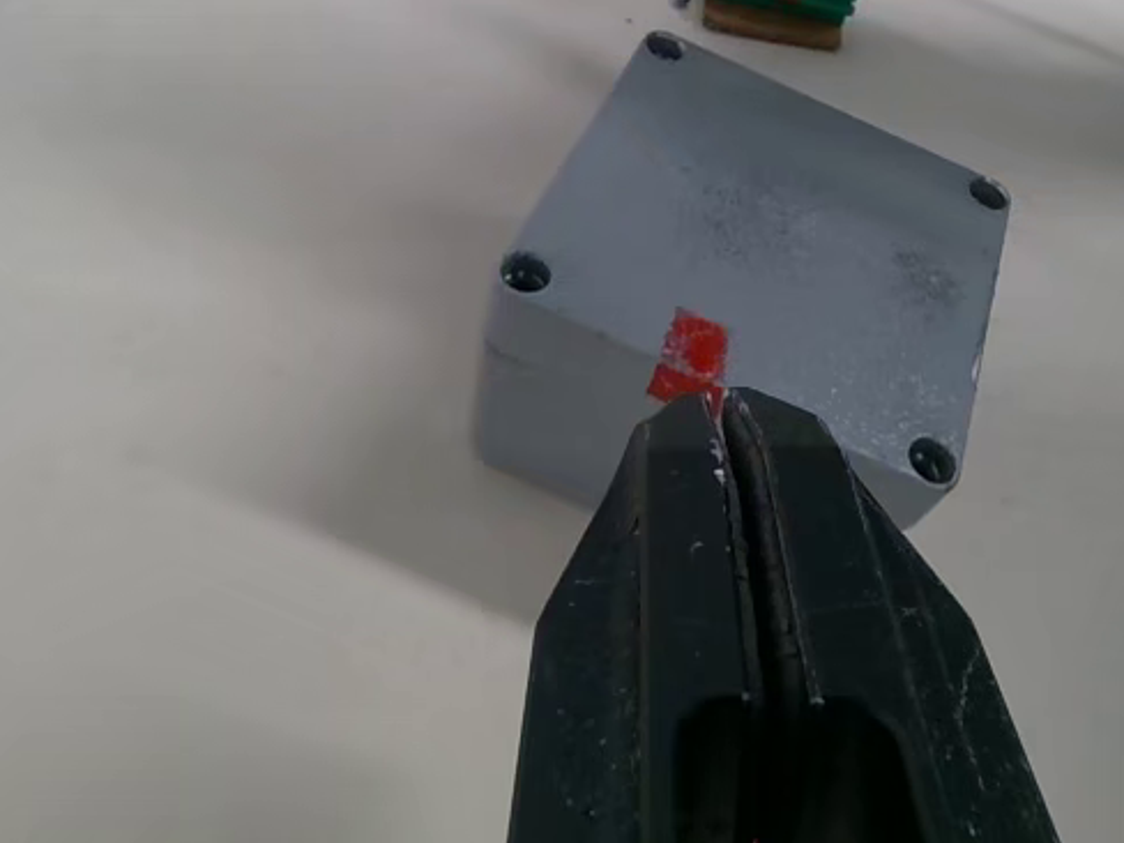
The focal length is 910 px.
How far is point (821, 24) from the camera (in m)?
0.268
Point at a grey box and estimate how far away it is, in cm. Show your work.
Position in the image: (726, 199)
Edge pixels: (524, 226), (968, 412)
Size in pixels = √((968 - 524)² + (412 - 226)²) = 481 px
Physical size ≈ 7.3 cm
Depth = focal length × physical size / size in pixels = 910 × 7.3 / 481 = 13.8 cm
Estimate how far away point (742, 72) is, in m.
0.167
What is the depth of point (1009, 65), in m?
0.286
